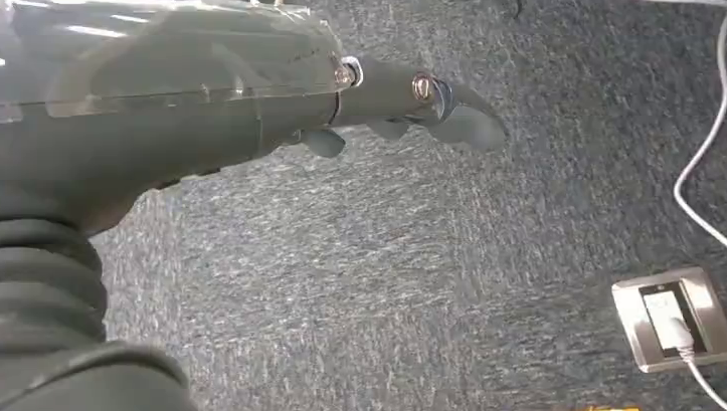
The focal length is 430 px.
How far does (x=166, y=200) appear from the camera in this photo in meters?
0.826

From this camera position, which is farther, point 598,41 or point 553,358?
point 598,41

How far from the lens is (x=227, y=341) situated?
69.7 cm

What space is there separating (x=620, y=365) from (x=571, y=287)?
106mm

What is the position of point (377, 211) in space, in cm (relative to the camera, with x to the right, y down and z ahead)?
(2.3, 1.0, 67.0)

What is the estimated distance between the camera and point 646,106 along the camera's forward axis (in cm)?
57.6

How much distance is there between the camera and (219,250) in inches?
29.61

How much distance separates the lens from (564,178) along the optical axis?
0.585 m

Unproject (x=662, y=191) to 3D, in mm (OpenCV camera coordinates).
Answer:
(390, -19, 535)

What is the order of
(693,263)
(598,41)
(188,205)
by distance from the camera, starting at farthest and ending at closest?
1. (188,205)
2. (598,41)
3. (693,263)

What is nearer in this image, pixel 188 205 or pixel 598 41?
pixel 598 41

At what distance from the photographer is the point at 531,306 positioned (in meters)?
0.550

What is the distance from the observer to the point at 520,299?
0.557 metres

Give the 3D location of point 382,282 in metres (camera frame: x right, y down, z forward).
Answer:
(0.029, 0.114, 0.634)

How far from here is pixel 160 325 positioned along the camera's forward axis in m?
0.751

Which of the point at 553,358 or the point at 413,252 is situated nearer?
the point at 553,358

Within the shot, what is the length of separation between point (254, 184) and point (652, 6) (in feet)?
2.261

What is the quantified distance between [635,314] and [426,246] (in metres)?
0.280

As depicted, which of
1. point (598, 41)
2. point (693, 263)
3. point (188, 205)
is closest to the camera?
point (693, 263)

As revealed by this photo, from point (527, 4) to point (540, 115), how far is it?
20.5 cm

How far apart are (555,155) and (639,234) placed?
15.3cm

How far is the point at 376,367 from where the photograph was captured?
0.600 metres

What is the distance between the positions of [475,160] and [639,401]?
373 millimetres
